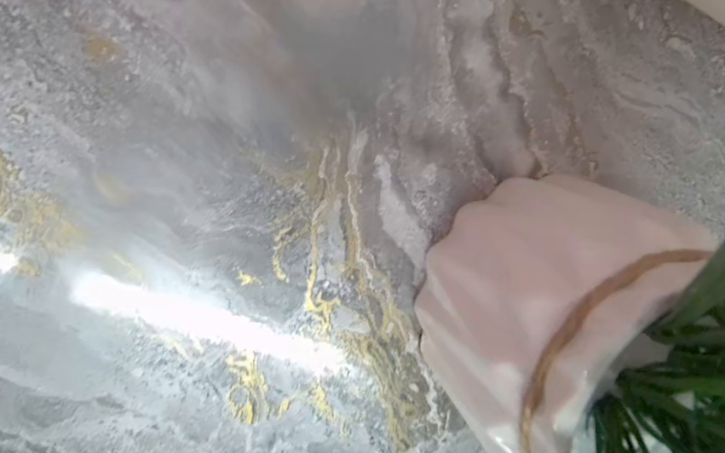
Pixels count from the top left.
### What distance is there between the surface at (451, 158) and the surface at (370, 18)?
approx. 5.5 cm

### What's the camera depth reading for the surface at (630, 177)?
approx. 23.2 cm

### What depth would a depth sensor at the camera report for the surface at (101, 322)?
approx. 18.5 cm

### How far is the surface at (646, 20) from where the picture was taken?
approx. 21.2 cm

### By how much does the camera's distance to the surface at (451, 158) exceed its distance to the surface at (622, 361)?
approx. 5.0 cm

### Determine whether the surface at (595, 4) is positioned at a distance of less than 9 cm from the camera.
no

